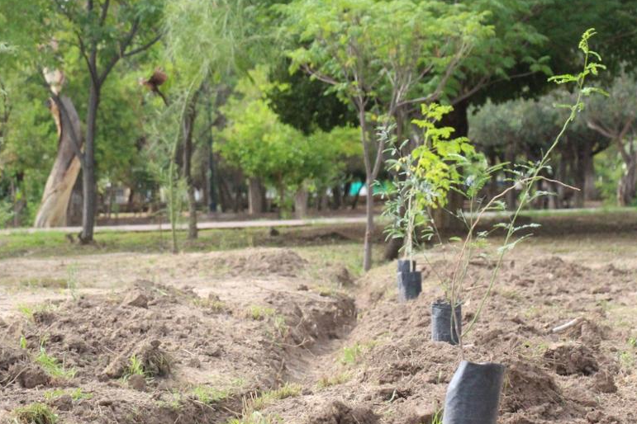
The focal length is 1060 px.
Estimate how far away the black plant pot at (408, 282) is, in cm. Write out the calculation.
Opposite edges: (408, 259), (410, 300)
True size ≈ 37.2 cm
Apparent size = √((410 - 408)² + (300 - 259)²) = 41 px
Distance = focal length · true size / apparent size = 1060 · 37.2 / 41 = 961.8 cm
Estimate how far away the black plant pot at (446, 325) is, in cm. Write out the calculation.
Opposite edges: (446, 301), (446, 343)
True size ≈ 28.1 cm
Apparent size = 343 - 301 = 42 px
Distance = focal length · true size / apparent size = 1060 · 28.1 / 42 = 709.2 cm
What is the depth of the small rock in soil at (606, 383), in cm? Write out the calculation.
Opposite edges: (592, 386), (617, 386)
True size ≈ 14.2 cm
Apparent size = 617 - 592 = 25 px
Distance = focal length · true size / apparent size = 1060 · 14.2 / 25 = 602.1 cm
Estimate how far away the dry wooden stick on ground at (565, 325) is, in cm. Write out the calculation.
Opposite edges: (552, 332), (583, 318)
True size ≈ 25.9 cm
Apparent size = √((583 - 552)² + (332 - 318)²) = 34 px
Distance = focal length · true size / apparent size = 1060 · 25.9 / 34 = 807.5 cm
